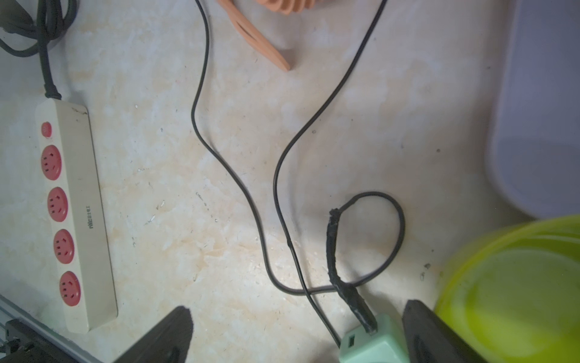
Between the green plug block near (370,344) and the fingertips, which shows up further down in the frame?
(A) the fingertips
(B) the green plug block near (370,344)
(B)
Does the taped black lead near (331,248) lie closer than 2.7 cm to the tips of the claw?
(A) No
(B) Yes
(A)
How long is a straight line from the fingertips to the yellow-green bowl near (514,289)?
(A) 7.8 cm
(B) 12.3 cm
(B)
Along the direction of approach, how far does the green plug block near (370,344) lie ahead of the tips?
1.2 cm
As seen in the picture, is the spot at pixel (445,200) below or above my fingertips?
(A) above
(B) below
(A)
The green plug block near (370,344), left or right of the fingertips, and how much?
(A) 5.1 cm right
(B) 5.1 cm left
(A)
